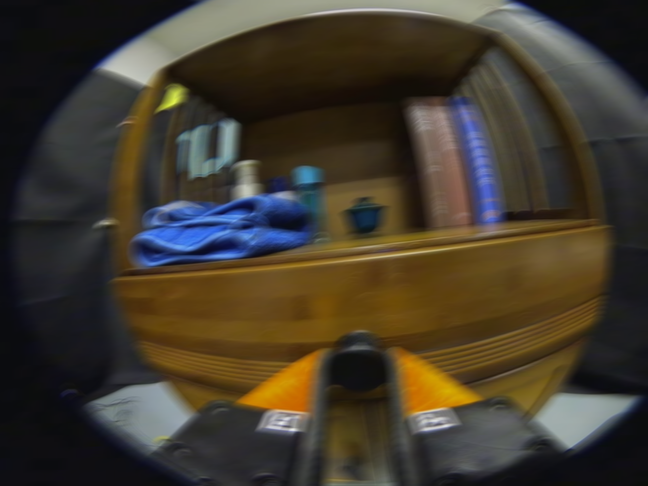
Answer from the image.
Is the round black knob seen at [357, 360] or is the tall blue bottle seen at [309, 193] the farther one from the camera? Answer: the tall blue bottle
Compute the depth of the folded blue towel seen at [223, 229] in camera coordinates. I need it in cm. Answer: about 19.8cm
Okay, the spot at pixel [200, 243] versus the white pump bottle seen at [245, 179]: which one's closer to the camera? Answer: the spot at pixel [200, 243]
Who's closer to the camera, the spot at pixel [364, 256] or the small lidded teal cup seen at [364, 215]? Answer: the spot at pixel [364, 256]
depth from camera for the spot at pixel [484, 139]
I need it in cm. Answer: about 29.5cm
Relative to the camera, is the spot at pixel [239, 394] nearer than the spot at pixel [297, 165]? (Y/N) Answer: Y
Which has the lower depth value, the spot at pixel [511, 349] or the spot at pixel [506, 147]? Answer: the spot at pixel [511, 349]
